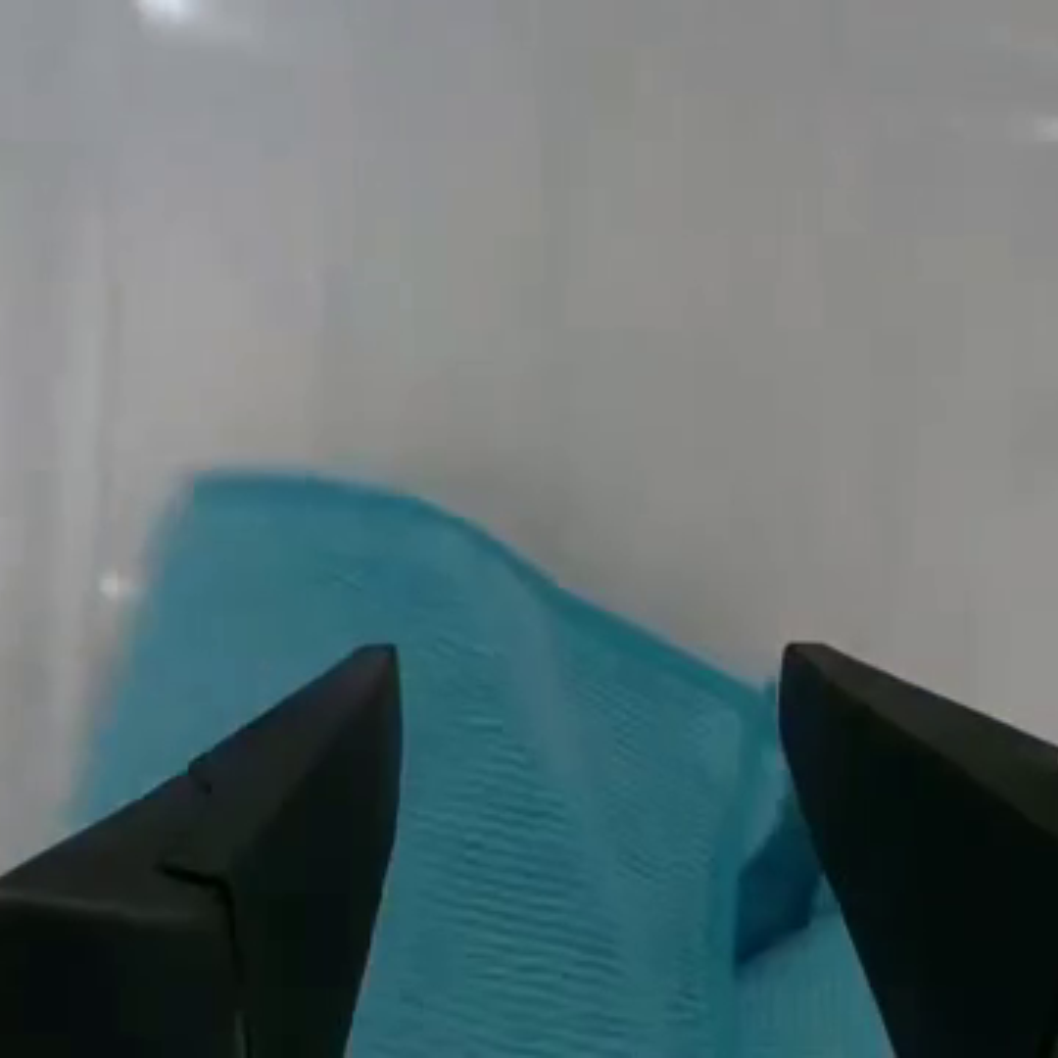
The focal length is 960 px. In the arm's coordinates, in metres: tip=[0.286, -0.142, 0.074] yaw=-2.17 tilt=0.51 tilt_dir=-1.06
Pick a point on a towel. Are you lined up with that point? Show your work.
Towel: at (606, 924)
Going straight down, the gripper lands at: (477, 681)
Error right in the picture ≈ 0.022 m
Error up in the picture ≈ -0.042 m
Picture right, in the arm's axes = (cos(yaw), sin(yaw)) = (cos(-2.17), sin(-2.17)) = (-0.564, -0.826)
Picture up, in the arm's axes = (-sin(yaw), cos(yaw)) = (0.826, -0.564)
Move = error right * picture right + error up * picture up = 0.022 * (-0.564, -0.826) + (-0.042) * (0.826, -0.564) = (-0.047, 0.006) m
Target = tip + move = (0.286, -0.142) + (-0.047, 0.006) = (0.239, -0.136) m
Distance to move = sqrt((-0.047)^2 + 0.006^2) = 0.047 m
Lined up (within 0.02 m)? 0.047 >= 0.02, so no
